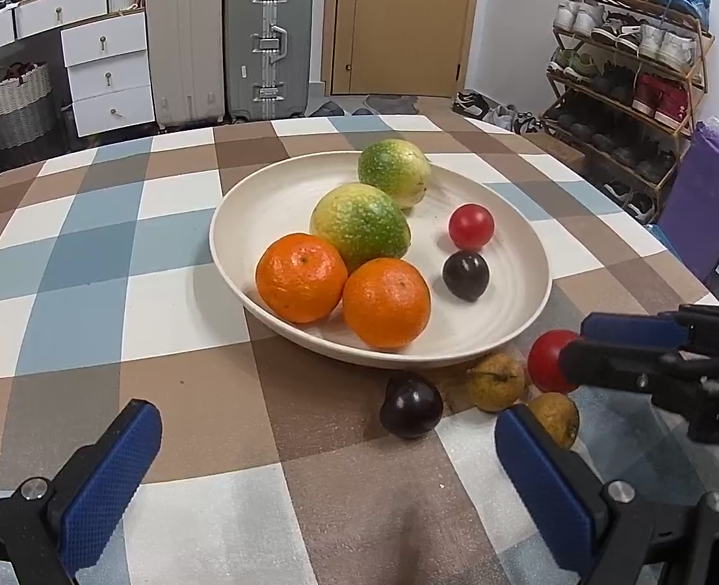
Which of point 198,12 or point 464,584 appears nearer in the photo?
point 464,584

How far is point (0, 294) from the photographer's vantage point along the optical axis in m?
0.18

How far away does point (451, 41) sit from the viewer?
2.04m

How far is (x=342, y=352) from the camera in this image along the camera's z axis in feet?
0.51

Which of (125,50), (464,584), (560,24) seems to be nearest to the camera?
(464,584)

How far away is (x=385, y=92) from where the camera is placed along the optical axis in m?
2.15

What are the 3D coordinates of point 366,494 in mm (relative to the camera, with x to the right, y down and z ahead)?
(4, 77, 138)

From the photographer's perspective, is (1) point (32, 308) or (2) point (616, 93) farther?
(2) point (616, 93)

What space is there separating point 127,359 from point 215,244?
0.07 meters

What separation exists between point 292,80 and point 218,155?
1.34 metres

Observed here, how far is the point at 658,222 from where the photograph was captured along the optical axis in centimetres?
113.3

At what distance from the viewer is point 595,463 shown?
152 millimetres

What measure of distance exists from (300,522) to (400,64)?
94.72 inches

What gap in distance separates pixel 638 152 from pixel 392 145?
4.831 ft

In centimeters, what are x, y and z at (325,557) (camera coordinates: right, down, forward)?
(-1.0, 9.3, 11.8)

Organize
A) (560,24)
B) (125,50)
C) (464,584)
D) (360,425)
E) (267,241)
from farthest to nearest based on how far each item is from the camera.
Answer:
1. (560,24)
2. (125,50)
3. (267,241)
4. (360,425)
5. (464,584)

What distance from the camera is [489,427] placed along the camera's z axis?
0.541ft

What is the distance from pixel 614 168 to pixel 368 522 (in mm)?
1651

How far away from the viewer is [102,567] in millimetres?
96

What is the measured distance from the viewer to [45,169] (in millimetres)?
308

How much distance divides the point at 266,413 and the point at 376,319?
0.200 ft

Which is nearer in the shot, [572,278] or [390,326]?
[390,326]

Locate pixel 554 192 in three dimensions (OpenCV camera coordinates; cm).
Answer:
(19.6, -9.8, 35.8)
